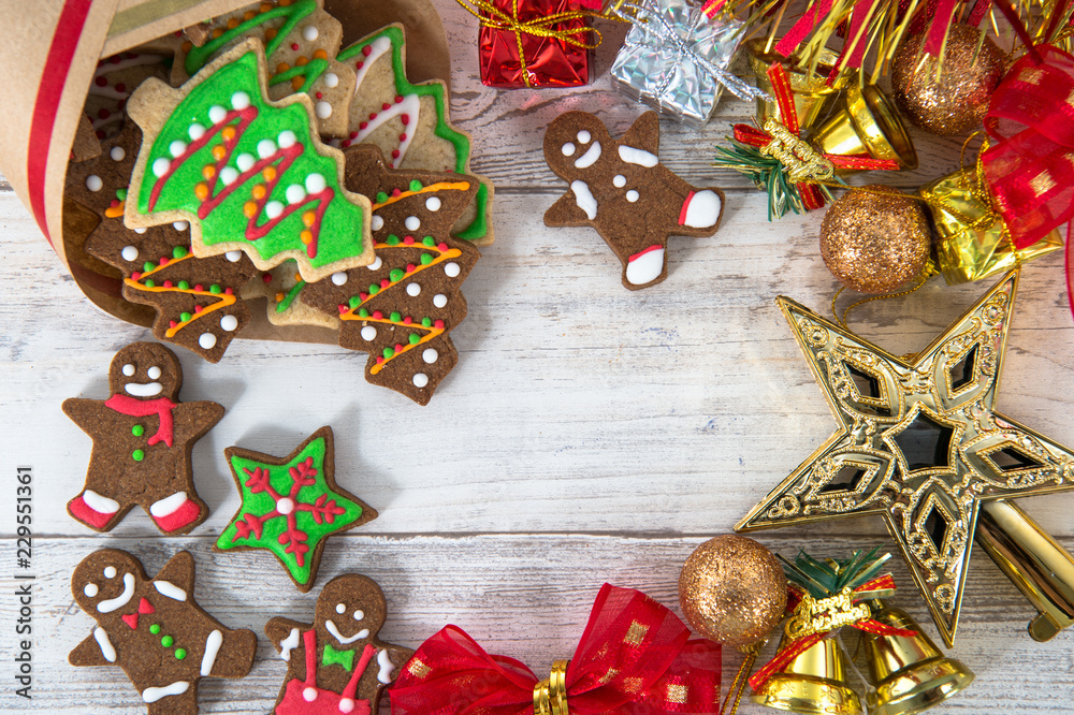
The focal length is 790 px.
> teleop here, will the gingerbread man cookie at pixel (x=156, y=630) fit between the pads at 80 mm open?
Yes.
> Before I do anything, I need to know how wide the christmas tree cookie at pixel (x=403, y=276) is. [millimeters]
56
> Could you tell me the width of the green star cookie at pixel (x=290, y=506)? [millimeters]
56
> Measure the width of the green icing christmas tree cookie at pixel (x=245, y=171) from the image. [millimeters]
60
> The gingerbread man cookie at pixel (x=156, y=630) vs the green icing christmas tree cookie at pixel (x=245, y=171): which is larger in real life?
green icing christmas tree cookie
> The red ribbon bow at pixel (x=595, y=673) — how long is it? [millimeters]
111
